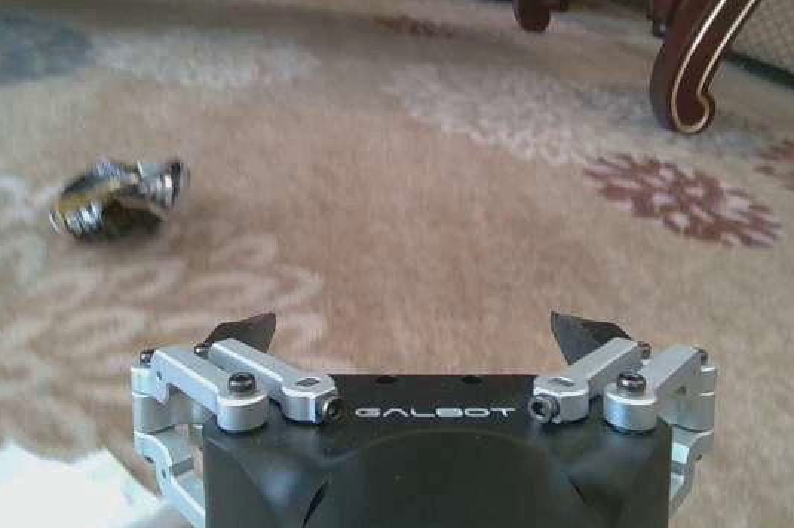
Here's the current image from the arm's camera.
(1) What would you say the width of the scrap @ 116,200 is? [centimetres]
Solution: 8.6 cm
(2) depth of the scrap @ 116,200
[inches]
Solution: 15.3 in
